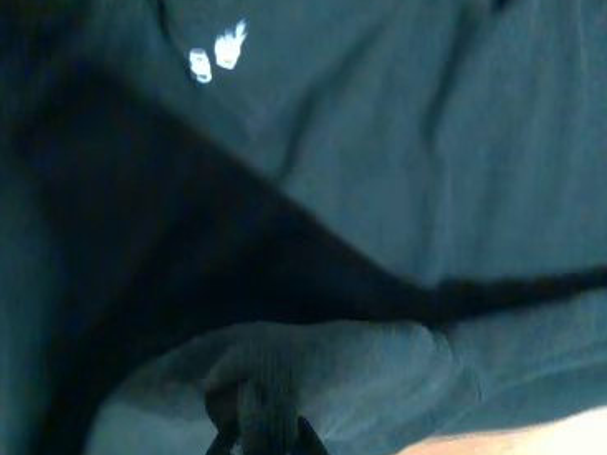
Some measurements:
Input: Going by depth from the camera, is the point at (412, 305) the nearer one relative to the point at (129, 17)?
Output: no
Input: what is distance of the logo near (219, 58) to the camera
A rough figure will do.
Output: 9 in
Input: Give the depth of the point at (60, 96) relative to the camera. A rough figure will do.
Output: 8 in
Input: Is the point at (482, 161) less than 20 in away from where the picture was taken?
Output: yes
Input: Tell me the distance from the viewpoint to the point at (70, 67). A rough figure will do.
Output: 8 in
